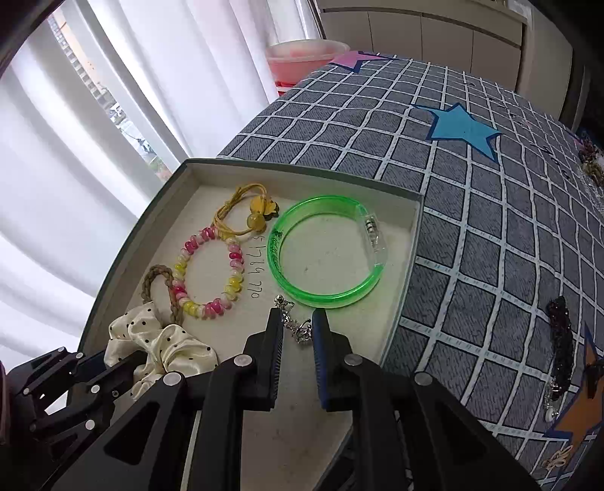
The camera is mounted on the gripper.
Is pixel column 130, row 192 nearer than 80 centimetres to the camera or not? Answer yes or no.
Yes
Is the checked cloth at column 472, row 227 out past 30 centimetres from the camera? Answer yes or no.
No
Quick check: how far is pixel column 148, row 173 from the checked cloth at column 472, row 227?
About 64.1 centimetres.
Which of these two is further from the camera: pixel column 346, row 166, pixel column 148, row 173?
Pixel column 148, row 173, it's more distant.
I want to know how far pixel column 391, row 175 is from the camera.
It's roughly 17.5 centimetres from the lens.
